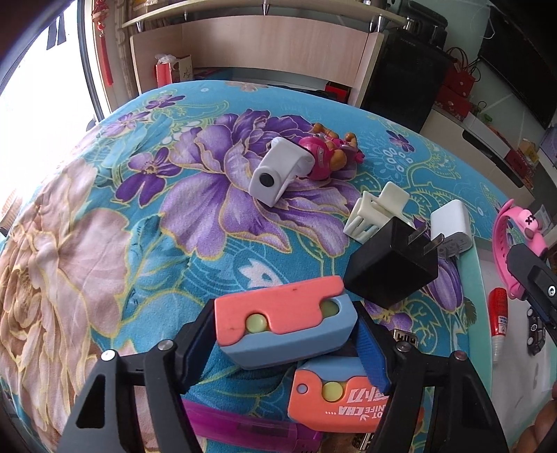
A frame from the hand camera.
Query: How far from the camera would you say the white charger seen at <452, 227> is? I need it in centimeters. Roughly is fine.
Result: around 14 cm
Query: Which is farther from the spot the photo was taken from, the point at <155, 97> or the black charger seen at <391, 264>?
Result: the point at <155, 97>
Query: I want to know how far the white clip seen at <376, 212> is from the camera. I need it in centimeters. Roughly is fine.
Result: around 13 cm
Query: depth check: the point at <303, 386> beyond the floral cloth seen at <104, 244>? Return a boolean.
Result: false
